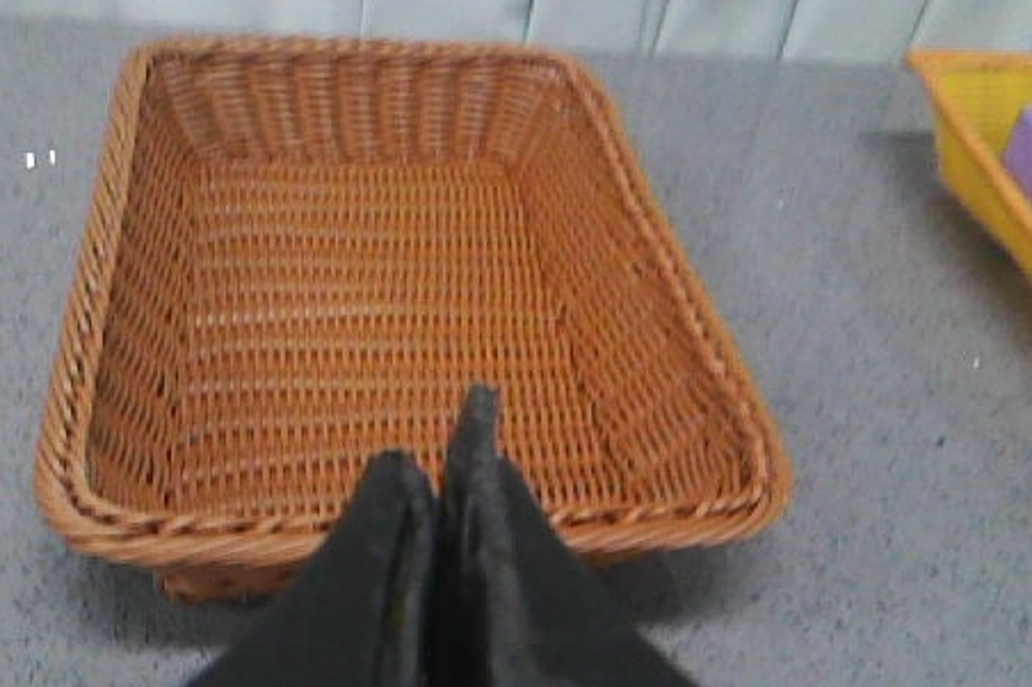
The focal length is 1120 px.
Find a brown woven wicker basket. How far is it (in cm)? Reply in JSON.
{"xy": [341, 231], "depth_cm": 55.0}
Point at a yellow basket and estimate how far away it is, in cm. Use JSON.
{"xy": [980, 92], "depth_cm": 66.2}
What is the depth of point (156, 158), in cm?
53.2
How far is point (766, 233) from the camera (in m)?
0.613
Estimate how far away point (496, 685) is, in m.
0.077
